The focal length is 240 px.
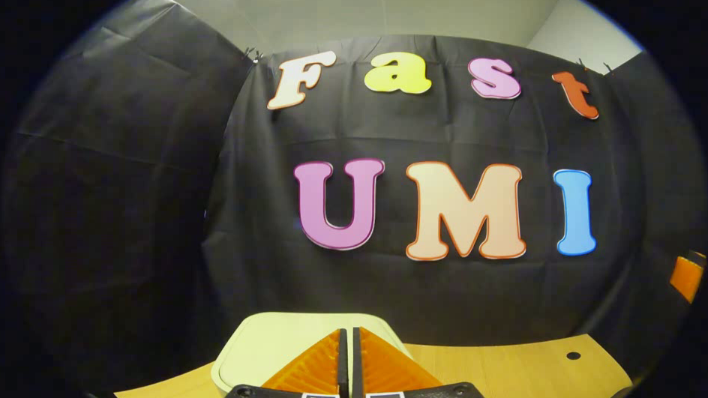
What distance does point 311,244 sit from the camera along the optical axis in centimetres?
74.4

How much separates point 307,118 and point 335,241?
487mm

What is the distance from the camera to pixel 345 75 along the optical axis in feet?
2.571

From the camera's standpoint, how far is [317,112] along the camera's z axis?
2.556 feet

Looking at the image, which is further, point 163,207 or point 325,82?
point 325,82

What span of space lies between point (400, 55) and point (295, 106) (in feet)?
1.490

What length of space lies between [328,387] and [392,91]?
2.768 feet

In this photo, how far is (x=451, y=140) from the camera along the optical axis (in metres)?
0.652

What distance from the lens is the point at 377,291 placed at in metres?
0.671

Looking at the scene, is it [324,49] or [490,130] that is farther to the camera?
[324,49]

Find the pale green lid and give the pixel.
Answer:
(263, 336)

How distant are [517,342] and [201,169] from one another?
1306 mm

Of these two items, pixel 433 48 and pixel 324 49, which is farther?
pixel 324 49

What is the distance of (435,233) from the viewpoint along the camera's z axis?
2.045 feet

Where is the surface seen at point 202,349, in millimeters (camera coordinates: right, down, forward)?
(-644, 695, 656)

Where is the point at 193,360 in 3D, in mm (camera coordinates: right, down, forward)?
(-665, 729, 589)

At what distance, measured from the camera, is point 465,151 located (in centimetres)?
63.4

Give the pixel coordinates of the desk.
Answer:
(517,381)

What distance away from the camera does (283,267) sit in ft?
2.579
